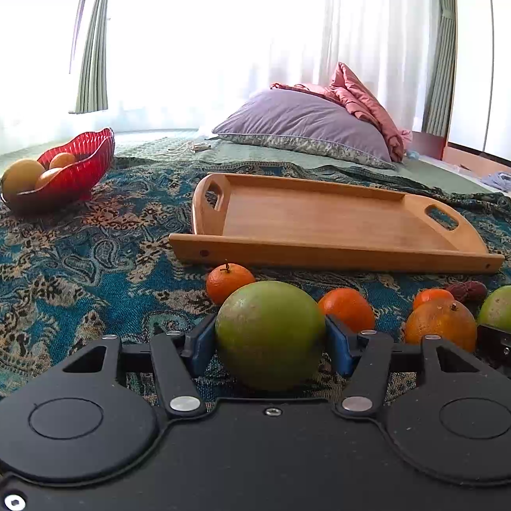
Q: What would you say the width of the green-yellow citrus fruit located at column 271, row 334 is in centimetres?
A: 4.8
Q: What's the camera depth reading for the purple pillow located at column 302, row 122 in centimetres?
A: 99.1
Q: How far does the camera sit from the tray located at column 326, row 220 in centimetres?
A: 36.3
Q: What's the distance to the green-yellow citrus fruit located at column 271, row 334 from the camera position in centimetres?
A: 11.6
